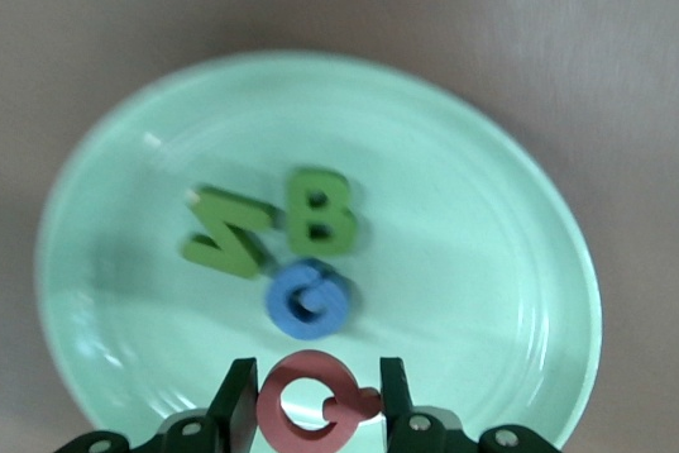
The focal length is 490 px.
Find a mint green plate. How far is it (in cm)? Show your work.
Location: (468, 266)
Opposite edges: (38, 247), (586, 249)
Size in the image = √((586 - 38)² + (249 - 247)²) = 548 px
Real size ≈ 18.3 cm
Depth = focal length · real size / size in the image = 490 · 18.3 / 548 = 16.4 cm
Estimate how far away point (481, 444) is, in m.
0.107
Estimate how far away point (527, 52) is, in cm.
15.4
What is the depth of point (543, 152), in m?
0.163
